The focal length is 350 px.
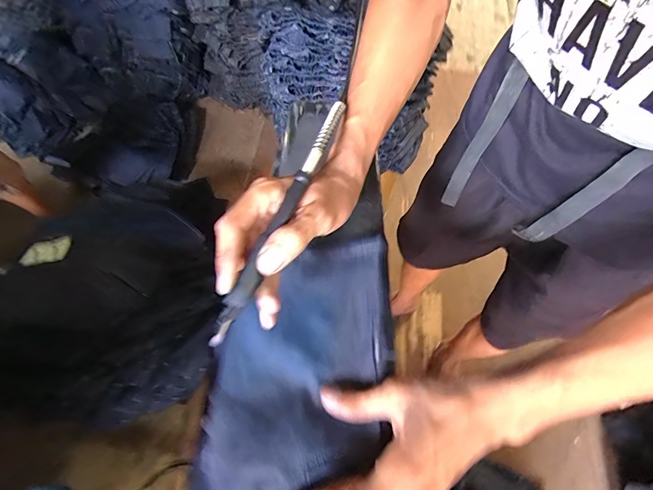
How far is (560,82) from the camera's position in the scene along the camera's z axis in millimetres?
294

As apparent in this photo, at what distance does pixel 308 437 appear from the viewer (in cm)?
29.2

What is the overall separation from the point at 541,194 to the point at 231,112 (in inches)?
64.25

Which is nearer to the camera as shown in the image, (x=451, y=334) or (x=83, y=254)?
(x=83, y=254)

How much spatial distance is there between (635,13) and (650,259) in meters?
0.33

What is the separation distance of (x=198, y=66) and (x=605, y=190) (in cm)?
177.8

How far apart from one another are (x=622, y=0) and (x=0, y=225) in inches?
77.97

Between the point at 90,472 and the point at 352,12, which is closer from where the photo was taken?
the point at 90,472

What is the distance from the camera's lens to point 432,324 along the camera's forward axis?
1267 mm

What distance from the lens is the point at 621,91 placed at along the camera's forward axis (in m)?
0.25

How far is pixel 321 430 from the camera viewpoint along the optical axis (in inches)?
11.63

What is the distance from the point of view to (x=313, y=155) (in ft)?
0.98

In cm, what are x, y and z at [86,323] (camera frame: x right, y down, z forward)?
(-53.8, 17.6, 79.4)

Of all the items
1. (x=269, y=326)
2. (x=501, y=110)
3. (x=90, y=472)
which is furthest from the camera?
(x=90, y=472)

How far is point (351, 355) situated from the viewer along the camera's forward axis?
329 mm

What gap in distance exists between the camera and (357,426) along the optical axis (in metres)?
0.30

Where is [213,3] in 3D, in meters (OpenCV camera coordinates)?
(-0.417, -0.888, 1.298)

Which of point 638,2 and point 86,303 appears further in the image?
point 86,303

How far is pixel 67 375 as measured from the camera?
758 mm

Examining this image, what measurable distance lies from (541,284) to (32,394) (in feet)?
3.27

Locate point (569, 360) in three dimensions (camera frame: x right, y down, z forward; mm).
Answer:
(175, 83, 255)

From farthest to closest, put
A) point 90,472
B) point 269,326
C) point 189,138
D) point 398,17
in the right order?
point 189,138 → point 90,472 → point 398,17 → point 269,326

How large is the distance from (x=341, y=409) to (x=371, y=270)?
0.429 feet
